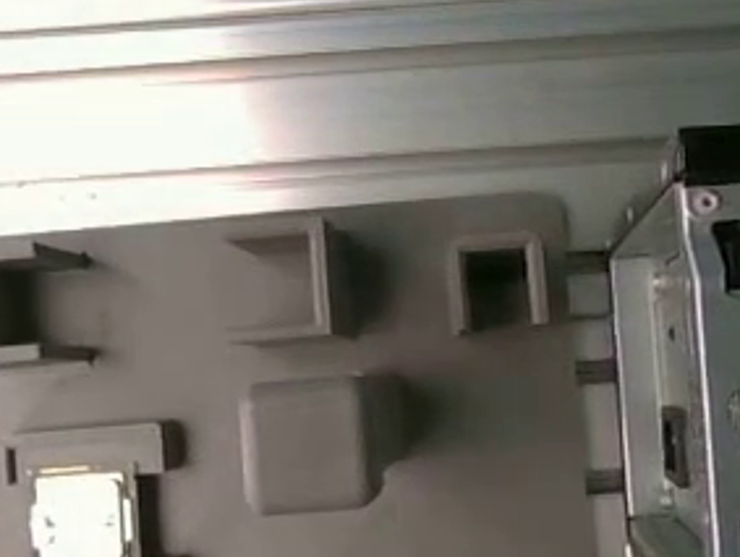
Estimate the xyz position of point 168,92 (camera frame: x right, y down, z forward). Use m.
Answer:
(-0.072, -0.068, 0.398)

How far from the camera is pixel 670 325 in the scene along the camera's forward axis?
1.090ft

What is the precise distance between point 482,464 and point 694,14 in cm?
18.3

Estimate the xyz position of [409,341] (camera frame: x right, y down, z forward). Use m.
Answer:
(0.015, 0.022, 0.371)

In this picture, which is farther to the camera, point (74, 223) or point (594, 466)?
point (74, 223)

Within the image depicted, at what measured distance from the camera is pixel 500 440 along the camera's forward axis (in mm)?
365

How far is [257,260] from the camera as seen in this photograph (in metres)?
0.380

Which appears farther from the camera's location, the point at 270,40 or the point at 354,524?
the point at 270,40

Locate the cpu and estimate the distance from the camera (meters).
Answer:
(82, 519), 0.370 meters

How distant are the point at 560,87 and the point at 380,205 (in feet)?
0.260

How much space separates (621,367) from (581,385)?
0.017 meters

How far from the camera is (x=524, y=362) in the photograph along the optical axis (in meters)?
0.366

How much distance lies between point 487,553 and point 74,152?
20.9 centimetres

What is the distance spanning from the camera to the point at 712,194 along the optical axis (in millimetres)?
201

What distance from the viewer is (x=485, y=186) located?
0.378 metres

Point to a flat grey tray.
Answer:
[265,532]

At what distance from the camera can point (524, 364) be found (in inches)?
14.40

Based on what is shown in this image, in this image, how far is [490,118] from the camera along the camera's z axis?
1.246ft

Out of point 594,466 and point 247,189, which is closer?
point 594,466
